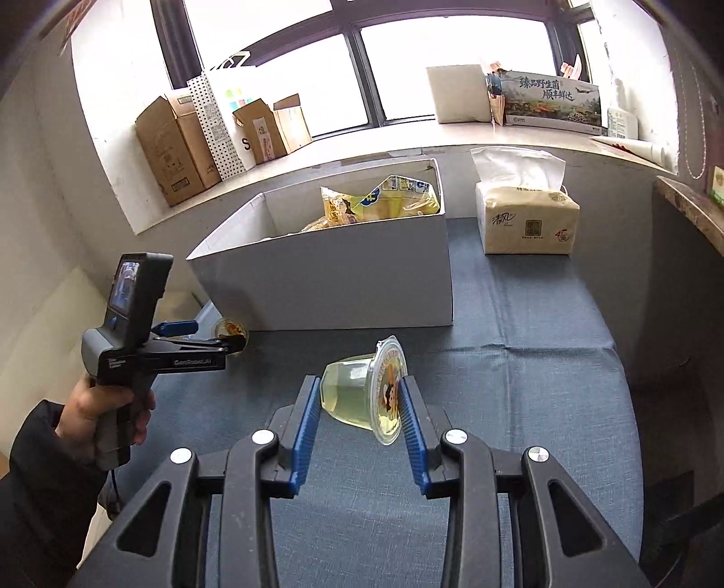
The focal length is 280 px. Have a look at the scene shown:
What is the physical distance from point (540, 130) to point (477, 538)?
730 millimetres

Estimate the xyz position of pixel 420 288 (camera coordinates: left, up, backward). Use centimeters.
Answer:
(-5.7, 2.2, -24.6)

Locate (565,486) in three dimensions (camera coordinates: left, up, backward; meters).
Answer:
(-0.054, -0.045, -0.046)

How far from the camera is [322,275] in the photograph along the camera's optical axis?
0.845 feet

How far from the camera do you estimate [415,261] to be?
22.7cm

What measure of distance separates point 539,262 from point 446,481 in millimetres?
342

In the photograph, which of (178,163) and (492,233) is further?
(178,163)

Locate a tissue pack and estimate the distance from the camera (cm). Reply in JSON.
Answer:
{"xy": [525, 221], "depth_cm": 28.9}

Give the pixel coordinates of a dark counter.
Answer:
(692, 212)

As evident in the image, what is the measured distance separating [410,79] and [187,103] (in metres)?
0.746

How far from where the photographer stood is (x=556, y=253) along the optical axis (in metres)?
0.302

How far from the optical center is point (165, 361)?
19.7 centimetres

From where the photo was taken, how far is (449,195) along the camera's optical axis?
423mm

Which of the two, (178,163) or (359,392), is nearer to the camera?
(359,392)

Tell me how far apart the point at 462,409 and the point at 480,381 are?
0.102 feet

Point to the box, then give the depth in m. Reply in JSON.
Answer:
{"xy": [335, 276], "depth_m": 0.255}

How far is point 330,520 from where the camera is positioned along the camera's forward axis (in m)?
0.161

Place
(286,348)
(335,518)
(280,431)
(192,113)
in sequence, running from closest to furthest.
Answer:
(280,431) < (335,518) < (286,348) < (192,113)

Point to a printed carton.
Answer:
[551, 102]

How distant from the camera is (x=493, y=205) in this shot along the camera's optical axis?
29.2 cm

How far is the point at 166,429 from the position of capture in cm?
25.3
